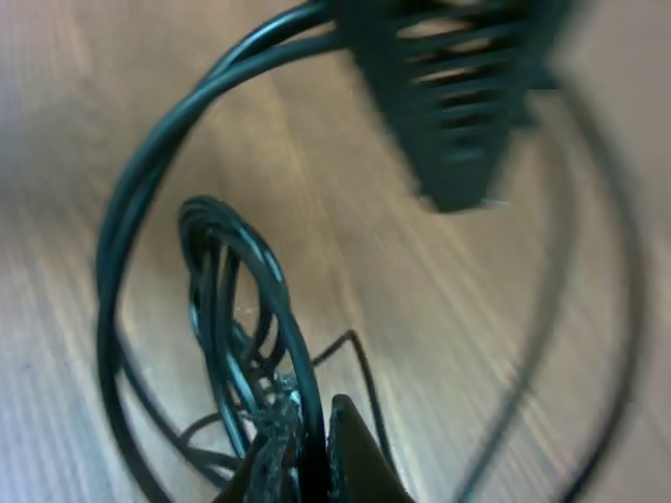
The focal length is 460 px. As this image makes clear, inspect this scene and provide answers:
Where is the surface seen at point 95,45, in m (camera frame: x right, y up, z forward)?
(-0.228, 0.196, 0.422)

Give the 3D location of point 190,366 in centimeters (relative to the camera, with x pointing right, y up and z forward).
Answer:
(-10.0, -8.0, 31.2)

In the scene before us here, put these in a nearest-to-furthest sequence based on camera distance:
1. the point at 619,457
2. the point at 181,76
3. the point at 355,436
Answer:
the point at 355,436 < the point at 619,457 < the point at 181,76

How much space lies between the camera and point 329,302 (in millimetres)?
359

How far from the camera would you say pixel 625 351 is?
1.330 ft

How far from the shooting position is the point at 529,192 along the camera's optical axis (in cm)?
46.8

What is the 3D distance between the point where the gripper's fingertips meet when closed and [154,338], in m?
0.25

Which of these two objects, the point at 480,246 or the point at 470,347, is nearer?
the point at 470,347

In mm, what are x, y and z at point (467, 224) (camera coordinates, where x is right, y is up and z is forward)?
(124, 26, 429)

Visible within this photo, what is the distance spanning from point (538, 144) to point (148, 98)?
409mm

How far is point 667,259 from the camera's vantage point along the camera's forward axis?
0.47 meters

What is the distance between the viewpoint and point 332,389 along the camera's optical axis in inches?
12.91

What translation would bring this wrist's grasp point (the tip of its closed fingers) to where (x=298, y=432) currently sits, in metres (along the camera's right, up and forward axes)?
(-0.004, 0.005, -0.022)

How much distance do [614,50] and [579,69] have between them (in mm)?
46

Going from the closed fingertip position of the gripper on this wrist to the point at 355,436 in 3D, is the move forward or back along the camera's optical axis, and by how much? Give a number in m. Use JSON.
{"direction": "back", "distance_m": 0.023}

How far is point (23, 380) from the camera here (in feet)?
0.93

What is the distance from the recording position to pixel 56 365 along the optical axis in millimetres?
291

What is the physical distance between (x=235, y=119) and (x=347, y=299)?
0.656 feet

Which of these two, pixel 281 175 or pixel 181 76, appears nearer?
pixel 281 175

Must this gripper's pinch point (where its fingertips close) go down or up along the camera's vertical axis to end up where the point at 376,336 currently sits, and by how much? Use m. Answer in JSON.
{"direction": "down", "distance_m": 0.032}

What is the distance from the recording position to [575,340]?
15.66 inches

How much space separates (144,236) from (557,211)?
1.287 ft

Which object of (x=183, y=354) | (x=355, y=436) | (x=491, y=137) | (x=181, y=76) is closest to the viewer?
(x=355, y=436)

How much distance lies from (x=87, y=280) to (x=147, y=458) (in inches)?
5.18

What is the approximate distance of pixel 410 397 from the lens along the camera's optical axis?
33.9 centimetres

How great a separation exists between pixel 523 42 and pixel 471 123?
0.058 feet

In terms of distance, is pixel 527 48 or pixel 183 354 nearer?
pixel 527 48
